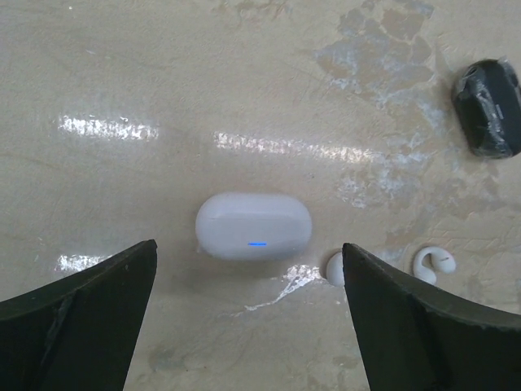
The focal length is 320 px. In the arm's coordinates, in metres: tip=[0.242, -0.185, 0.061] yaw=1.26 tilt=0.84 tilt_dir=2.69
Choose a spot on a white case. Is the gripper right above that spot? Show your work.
White case: pixel (253, 226)
Going straight down, the gripper lands at: (242, 242)
Gap right in the picture ≈ 0.005 m
Gap up in the picture ≈ 0.009 m
Picture right, in the arm's axes = (cos(yaw), sin(yaw)) = (cos(1.26), sin(1.26)) = (0.306, 0.952)
Picture up, in the arm's axes = (-sin(yaw), cos(yaw)) = (-0.952, 0.306)
Move = gap right × picture right + gap up × picture up = 0.005 × (0.306, 0.952) + 0.009 × (-0.952, 0.306) = (-0.007, 0.008) m
New position = tip + move = (0.242, -0.185) + (-0.007, 0.008) = (0.235, -0.177) m
Length of the move = √((-0.007)² + 0.008²) = 0.011 m
Lined up (within 0.02 m)? 0.011 < 0.02, so yes
